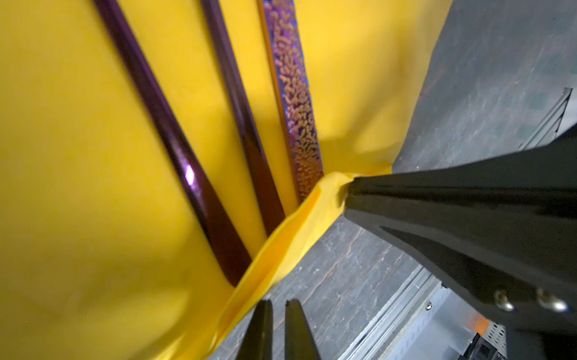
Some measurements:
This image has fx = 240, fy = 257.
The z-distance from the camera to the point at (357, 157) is 0.12 m.
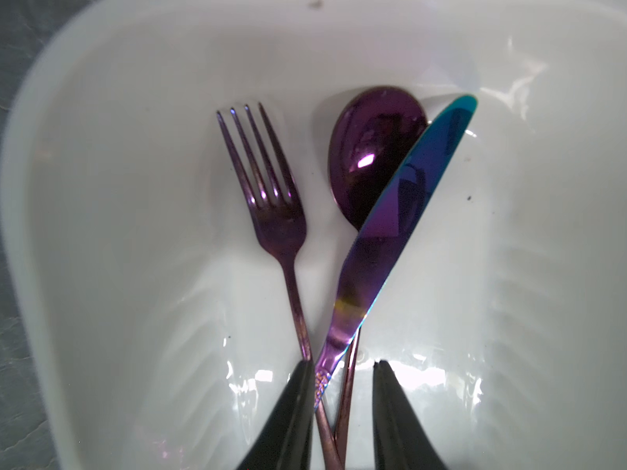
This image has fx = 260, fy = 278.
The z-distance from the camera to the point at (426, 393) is 0.14 m.
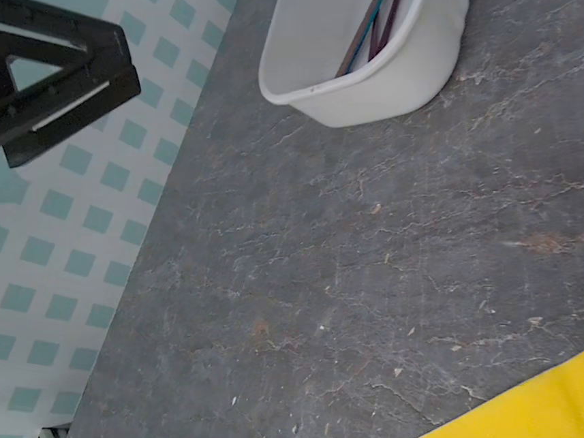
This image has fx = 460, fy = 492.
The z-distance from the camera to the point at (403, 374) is 0.27 m.
